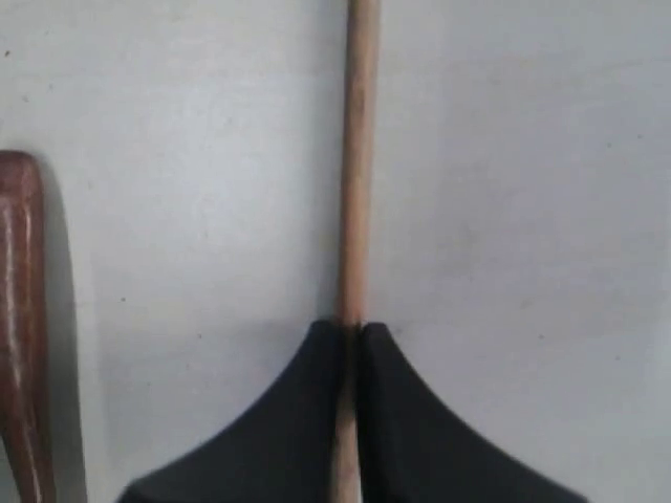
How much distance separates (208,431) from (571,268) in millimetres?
98

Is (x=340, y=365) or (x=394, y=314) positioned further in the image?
(x=394, y=314)

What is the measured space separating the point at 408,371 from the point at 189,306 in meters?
0.059

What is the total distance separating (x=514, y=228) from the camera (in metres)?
0.120

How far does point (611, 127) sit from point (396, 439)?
0.286 feet

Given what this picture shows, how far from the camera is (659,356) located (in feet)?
0.409

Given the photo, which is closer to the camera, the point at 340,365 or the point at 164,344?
the point at 340,365

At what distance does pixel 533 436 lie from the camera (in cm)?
12.9

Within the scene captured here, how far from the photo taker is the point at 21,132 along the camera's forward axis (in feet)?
0.392

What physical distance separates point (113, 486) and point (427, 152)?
116 mm

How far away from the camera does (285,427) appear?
0.240 feet

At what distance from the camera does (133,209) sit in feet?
0.400

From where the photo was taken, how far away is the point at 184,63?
0.381 ft

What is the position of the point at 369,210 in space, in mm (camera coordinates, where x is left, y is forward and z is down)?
(-8, 120, -5)

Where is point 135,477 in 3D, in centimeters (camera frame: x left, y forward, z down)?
(5.1, 13.5, 6.3)

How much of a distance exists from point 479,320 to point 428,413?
1.98 inches

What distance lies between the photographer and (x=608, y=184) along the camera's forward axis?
0.388 feet

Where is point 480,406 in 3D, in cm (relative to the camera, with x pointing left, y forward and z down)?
(-3.6, 12.8, 4.3)

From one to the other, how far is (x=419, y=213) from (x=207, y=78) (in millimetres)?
57

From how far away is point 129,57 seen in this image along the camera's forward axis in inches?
4.56
